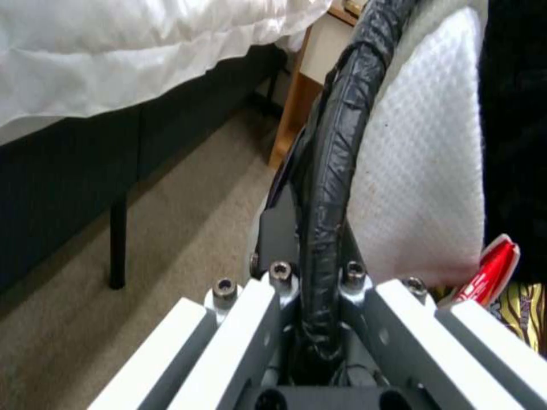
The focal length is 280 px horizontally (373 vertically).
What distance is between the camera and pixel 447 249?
13.8 centimetres

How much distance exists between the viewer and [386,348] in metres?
0.07

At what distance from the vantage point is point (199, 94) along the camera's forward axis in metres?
0.51

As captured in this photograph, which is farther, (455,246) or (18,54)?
(18,54)

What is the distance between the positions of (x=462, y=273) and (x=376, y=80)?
4.04 inches

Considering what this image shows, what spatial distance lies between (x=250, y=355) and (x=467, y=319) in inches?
2.24

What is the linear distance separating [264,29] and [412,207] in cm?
45.1

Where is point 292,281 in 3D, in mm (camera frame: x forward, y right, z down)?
(90, 7, 19)

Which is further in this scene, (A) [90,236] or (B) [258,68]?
(B) [258,68]

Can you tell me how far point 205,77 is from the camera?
51.3 centimetres

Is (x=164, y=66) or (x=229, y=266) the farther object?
(x=229, y=266)

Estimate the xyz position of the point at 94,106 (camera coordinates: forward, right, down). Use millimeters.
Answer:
(221, -142, -58)

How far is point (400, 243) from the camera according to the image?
13.7cm

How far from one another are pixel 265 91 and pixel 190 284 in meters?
0.91

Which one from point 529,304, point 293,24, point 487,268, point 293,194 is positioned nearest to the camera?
point 293,194

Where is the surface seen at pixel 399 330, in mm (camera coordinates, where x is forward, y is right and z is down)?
(70, 33, 25)

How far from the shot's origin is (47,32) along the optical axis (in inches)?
6.49

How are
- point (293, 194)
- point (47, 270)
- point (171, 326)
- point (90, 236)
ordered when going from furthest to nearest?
point (90, 236) → point (47, 270) → point (293, 194) → point (171, 326)

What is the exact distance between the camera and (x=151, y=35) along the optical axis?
23.9 cm

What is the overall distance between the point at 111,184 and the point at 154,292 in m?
0.23

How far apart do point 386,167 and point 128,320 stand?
1.637 feet

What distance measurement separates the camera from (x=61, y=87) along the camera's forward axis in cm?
19.1

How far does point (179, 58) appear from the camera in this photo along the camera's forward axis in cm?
29.2
